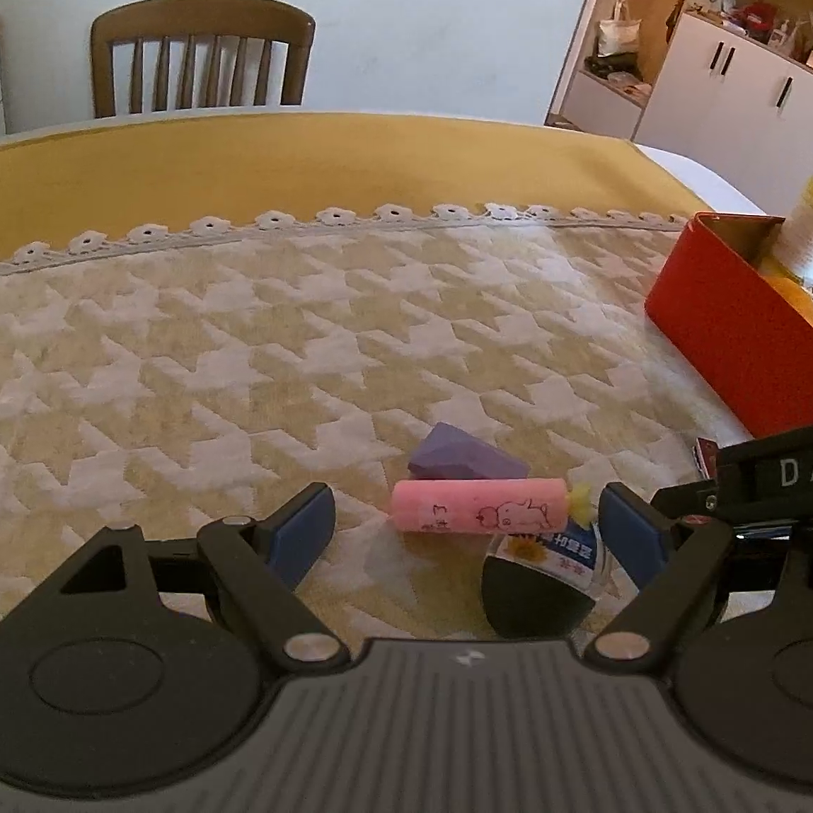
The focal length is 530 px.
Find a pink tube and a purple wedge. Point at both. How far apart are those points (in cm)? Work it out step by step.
Pink tube: pixel (480, 505), depth ≈ 15.0 cm
Purple wedge: pixel (460, 455), depth ≈ 17.4 cm
Gap across the image ≈ 1.2 cm
Depth gap = 17.4 − 15.0 = 2.4 cm
Straight-line distance = √(gap across the image² + depth gap²) = √(1.2² + 2.4²) = 2.7 cm
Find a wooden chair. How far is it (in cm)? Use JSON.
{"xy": [201, 59], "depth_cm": 79.3}
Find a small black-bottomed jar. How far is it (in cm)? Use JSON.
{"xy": [544, 576], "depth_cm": 14.6}
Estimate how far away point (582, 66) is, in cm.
269.7
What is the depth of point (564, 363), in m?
0.241
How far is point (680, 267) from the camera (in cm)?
26.4
